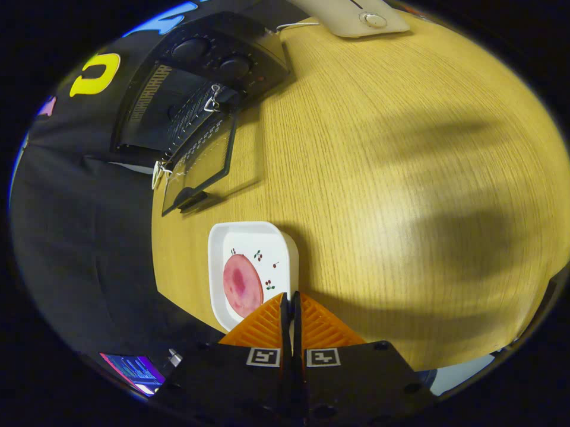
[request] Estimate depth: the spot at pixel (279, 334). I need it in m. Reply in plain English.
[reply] From where the picture was taken, the spot at pixel (279, 334) is about 0.085 metres away.
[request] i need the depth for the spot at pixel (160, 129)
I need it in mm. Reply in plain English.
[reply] Along the camera's viewing axis, the spot at pixel (160, 129) is 336 millimetres out.
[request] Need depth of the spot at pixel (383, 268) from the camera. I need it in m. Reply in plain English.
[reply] The spot at pixel (383, 268) lies at roughly 0.123 metres from the camera.
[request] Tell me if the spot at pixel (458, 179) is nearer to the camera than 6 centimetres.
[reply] no
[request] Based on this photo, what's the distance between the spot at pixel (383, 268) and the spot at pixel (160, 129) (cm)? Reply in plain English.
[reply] As the crow flies, the spot at pixel (383, 268) to the spot at pixel (160, 129) is 49.4 centimetres.
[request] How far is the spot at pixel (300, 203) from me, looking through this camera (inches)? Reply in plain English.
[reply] The z-distance from the camera to the spot at pixel (300, 203) is 7.0 inches.
